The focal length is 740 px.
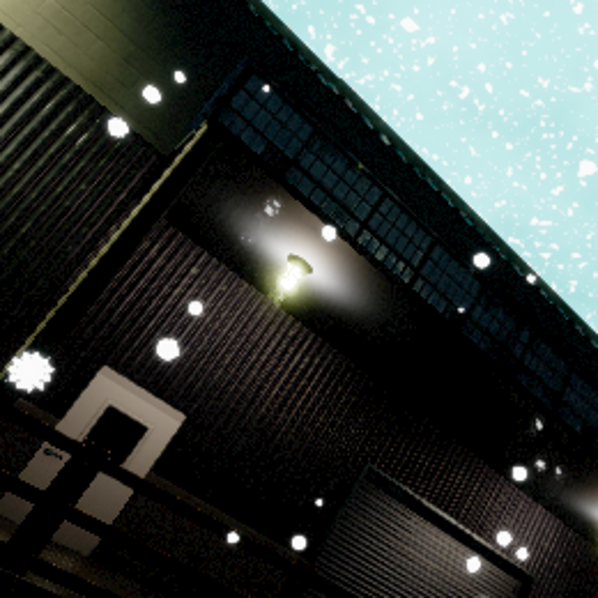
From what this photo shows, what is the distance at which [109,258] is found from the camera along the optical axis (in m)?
8.34

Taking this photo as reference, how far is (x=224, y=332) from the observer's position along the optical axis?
12.9 meters

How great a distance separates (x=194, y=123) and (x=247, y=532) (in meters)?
6.61

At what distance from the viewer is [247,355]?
13.0m

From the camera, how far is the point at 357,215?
1192 centimetres

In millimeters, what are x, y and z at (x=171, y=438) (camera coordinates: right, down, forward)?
(-1877, 2283, 12491)

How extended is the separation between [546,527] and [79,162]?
1158 cm

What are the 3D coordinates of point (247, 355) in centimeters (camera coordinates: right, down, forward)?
(-72, 100, 1299)

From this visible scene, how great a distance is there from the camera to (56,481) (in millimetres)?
7990

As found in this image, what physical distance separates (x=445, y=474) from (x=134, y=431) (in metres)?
5.90

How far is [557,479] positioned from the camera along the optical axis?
507 inches

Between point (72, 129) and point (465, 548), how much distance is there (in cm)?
1050

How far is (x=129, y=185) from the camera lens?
413 inches

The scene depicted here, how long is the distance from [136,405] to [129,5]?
577 centimetres

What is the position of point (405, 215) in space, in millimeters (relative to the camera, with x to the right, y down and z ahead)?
(1873, -1367, 12270)

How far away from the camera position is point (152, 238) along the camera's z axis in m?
12.6

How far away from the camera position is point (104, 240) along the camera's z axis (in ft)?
40.4

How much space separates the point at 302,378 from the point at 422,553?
444 cm
